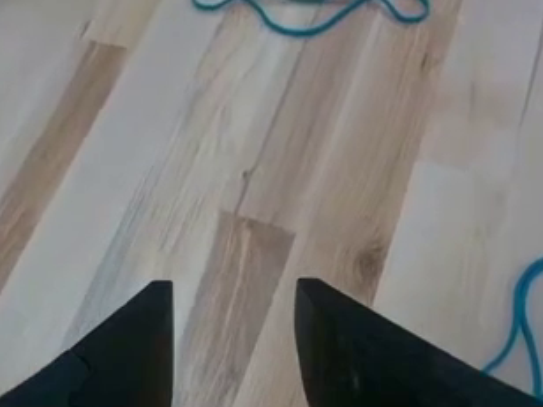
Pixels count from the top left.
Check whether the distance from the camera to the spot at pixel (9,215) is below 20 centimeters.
no
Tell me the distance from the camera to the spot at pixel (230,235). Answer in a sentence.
From the viewpoint of this photo, the spot at pixel (230,235) is 28.8 centimeters away.
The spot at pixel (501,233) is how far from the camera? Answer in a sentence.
The range from the camera to the spot at pixel (501,233) is 28.6 centimeters.
